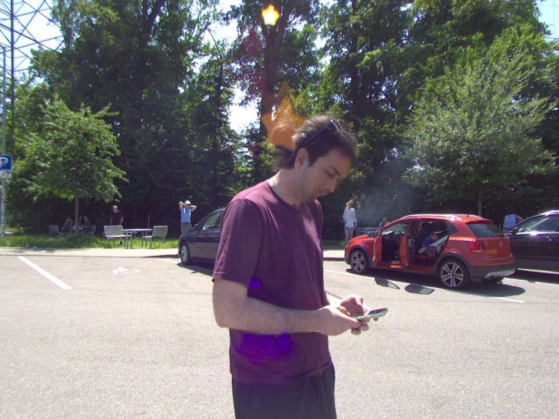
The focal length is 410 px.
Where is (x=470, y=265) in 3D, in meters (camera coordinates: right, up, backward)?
(3.71, -1.05, -8.33)

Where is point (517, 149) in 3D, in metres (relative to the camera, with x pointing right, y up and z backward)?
(8.81, 2.15, -15.95)

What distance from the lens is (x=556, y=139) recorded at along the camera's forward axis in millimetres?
22466

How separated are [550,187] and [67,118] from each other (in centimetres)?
2305

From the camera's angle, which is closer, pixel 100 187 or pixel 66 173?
pixel 66 173

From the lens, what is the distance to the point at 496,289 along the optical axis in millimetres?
8367

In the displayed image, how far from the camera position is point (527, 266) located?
1030 centimetres

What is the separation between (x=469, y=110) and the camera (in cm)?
1839

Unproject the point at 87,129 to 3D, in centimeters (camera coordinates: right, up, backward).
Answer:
(-838, 334, -1736)

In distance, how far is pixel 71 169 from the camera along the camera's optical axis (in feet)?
56.8

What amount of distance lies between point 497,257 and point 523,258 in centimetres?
247

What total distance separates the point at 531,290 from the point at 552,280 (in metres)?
1.63

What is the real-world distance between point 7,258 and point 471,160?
17109 mm

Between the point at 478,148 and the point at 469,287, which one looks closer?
the point at 469,287

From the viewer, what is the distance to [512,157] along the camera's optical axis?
650 inches

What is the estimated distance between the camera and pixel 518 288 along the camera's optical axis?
8.58m

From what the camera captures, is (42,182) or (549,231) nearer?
(549,231)

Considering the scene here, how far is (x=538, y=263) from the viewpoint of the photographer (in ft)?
32.8

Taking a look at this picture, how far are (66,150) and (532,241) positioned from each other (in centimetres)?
1684

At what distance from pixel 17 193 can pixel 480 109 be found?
29.5 metres

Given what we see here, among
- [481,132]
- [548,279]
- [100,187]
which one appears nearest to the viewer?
[548,279]

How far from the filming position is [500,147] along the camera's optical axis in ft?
55.1

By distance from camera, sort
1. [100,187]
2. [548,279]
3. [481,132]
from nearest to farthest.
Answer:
[548,279]
[481,132]
[100,187]
